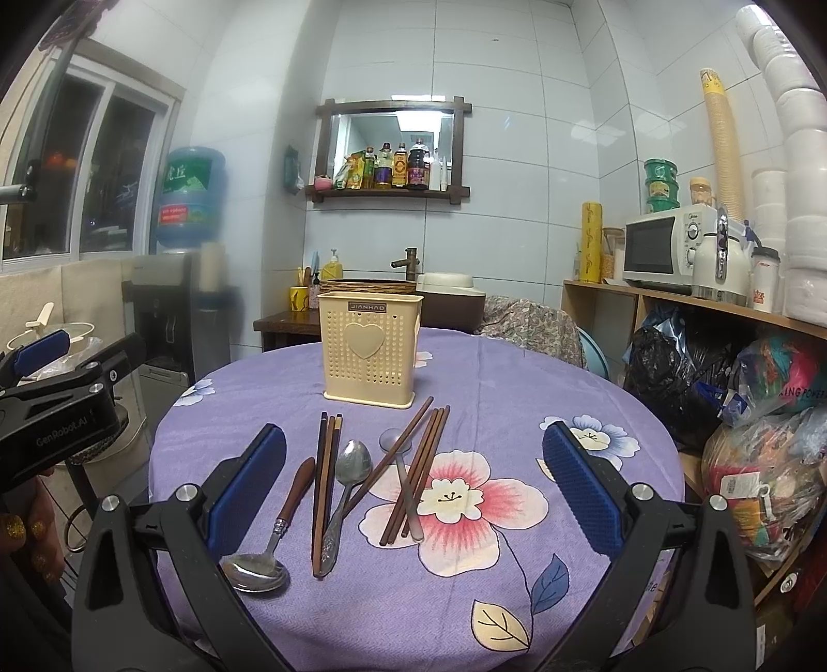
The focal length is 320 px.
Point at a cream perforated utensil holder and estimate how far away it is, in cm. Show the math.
Position in the image: (370, 351)
Edge pixels: (322, 346), (415, 352)
Span in the image = √((415 − 322)² + (352 − 346)²) = 93 px
Real span ≈ 13.1 cm
Depth = focal length × real span / span in the image = 320 × 13.1 / 93 = 45.1 cm
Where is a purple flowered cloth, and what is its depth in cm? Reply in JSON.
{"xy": [517, 372], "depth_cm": 60.2}
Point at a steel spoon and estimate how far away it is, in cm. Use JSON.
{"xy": [349, 482], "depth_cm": 26.7}
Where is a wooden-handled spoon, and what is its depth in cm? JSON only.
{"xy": [279, 528], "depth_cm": 20.0}
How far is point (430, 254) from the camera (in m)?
1.43
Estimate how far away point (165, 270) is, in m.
0.81
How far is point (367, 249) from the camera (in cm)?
144.3
